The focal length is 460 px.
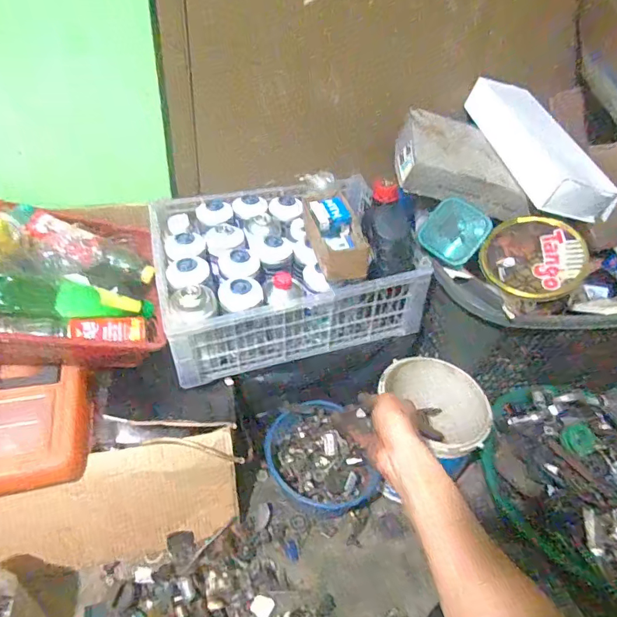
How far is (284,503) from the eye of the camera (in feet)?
2.52

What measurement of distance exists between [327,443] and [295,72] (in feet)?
2.20

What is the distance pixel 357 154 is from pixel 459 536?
74.0 cm

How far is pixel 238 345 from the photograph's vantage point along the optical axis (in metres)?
0.71

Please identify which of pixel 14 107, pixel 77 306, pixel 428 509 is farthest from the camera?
pixel 14 107

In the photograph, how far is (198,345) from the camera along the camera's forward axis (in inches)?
26.89

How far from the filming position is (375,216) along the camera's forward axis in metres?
0.70

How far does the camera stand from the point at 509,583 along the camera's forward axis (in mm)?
378

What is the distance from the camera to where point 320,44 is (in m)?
0.82

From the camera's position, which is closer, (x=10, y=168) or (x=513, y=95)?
(x=10, y=168)

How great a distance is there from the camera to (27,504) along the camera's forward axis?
0.66 meters

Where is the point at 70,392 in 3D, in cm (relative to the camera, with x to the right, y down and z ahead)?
(-34.5, 12.2, 66.2)

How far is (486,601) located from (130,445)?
0.52m

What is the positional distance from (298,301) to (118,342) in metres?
0.26

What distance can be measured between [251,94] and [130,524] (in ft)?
2.47

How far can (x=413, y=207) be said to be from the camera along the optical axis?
752 millimetres

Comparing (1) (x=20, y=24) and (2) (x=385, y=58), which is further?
(2) (x=385, y=58)

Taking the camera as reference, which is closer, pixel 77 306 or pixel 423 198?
pixel 77 306

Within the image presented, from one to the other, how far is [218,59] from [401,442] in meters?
0.69

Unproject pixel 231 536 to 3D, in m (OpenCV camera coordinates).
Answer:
(-0.121, 0.360, 0.724)

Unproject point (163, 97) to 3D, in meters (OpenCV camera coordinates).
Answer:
(-0.237, -0.346, 0.749)

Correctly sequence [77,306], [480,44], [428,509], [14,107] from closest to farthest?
[428,509] < [77,306] < [14,107] < [480,44]

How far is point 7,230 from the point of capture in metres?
0.61
